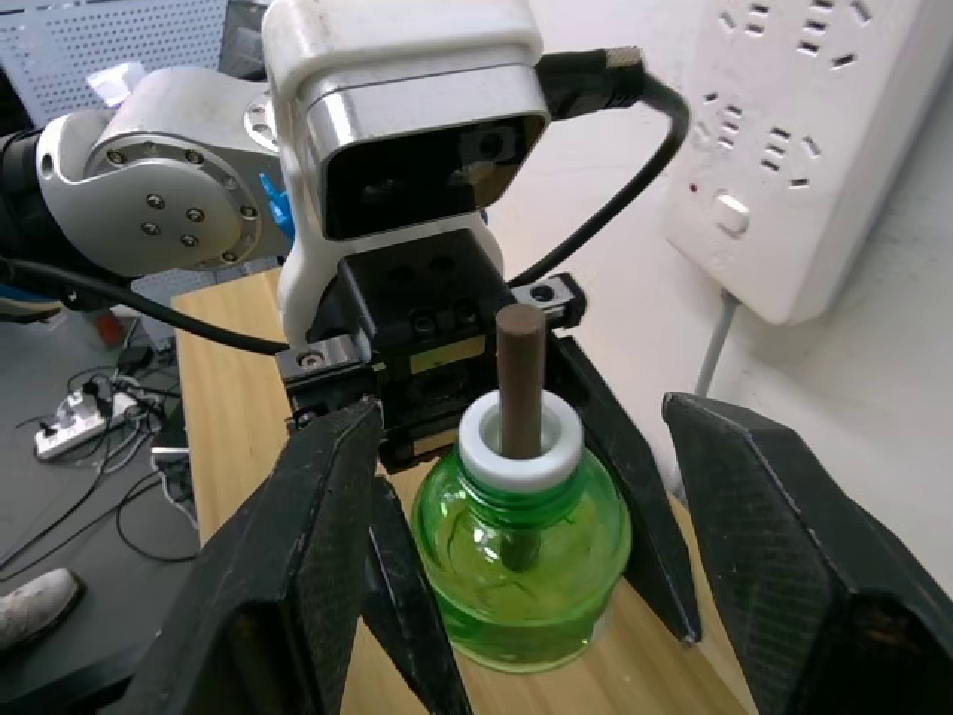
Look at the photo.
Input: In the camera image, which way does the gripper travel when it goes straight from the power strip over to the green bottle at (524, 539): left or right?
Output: right
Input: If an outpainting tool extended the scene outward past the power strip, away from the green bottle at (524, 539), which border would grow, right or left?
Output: left
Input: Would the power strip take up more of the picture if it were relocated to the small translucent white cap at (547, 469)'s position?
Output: yes
